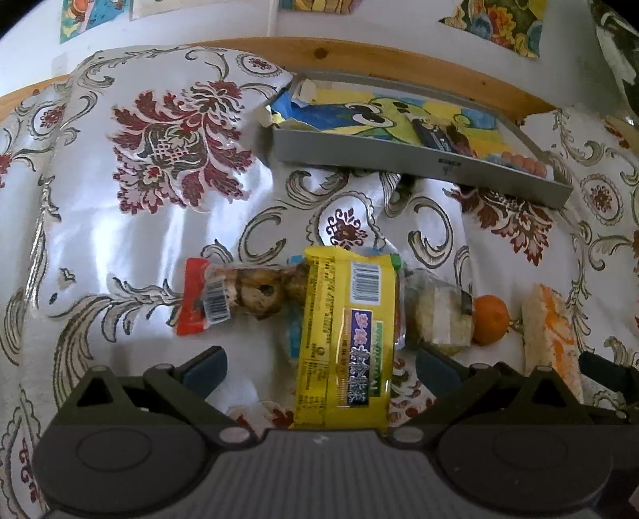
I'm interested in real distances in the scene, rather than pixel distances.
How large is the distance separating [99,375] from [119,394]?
0.01 m

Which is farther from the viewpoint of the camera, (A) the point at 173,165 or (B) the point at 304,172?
(B) the point at 304,172

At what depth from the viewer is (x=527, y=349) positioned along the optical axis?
182mm

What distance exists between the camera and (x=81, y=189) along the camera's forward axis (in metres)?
0.15

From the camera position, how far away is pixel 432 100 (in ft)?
1.33

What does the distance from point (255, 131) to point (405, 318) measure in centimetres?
23.0

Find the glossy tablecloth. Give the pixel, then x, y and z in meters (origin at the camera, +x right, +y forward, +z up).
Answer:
(132,248), at (-0.131, 0.174, 0.020)

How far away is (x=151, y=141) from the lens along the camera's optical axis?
0.698ft

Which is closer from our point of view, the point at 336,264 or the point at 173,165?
the point at 336,264

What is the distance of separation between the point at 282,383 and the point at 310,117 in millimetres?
311

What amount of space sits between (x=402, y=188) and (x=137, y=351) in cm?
25.7

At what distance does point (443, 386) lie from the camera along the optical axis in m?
0.11

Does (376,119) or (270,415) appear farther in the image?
(376,119)

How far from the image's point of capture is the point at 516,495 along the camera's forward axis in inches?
1.31

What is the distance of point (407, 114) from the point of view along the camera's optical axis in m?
0.37

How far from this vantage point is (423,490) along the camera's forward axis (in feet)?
0.13

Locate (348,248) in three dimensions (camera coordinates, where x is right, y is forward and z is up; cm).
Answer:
(1.9, 21.6, 2.1)

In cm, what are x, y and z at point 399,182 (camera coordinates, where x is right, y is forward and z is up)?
(7.6, 27.5, 9.3)
